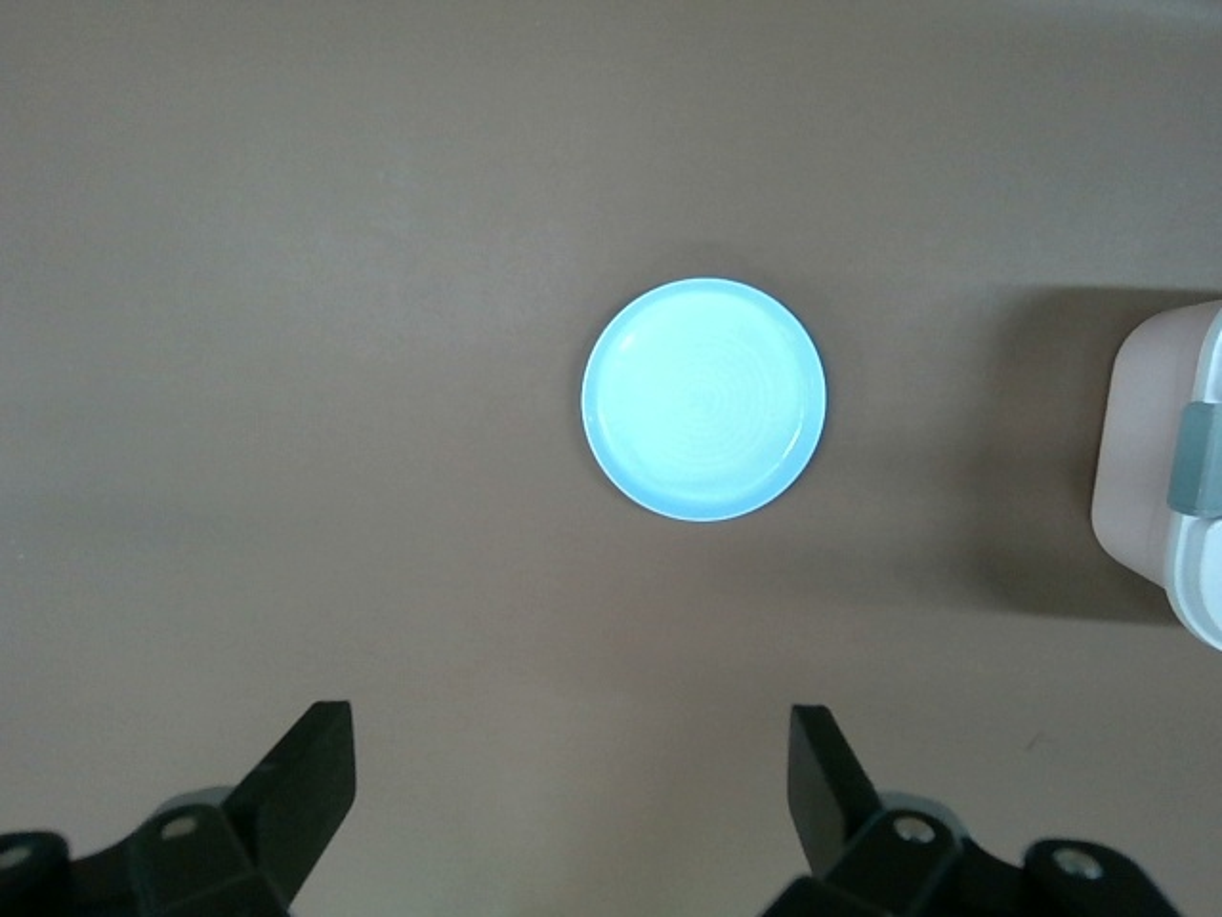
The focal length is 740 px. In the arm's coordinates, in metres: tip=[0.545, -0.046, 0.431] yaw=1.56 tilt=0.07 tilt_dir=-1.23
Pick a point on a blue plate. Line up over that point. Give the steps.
Blue plate: at (707, 383)
Spot straight below the gripper: (639, 484)
Error right in the picture ≈ 0.054 m
Error up in the picture ≈ 0.079 m
Picture right, in the arm's axes = (cos(yaw), sin(yaw)) = (cos(1.56), sin(1.56)) = (0.011, 1.000)
Picture up, in the arm's axes = (-sin(yaw), cos(yaw)) = (-1.000, 0.011)
Move = error right × picture right + error up × picture up = 0.054 × (0.011, 1.000) + 0.079 × (-1.000, 0.011) = (-0.078, 0.055) m
Goal = tip + move = (0.545, -0.046) + (-0.078, 0.055) = (0.467, 0.009) m
Length of the move = √((-0.078)² + 0.055²) = 0.095 m
Already lined up (within 0.02 m)? 0.095 ≥ 0.02, so no
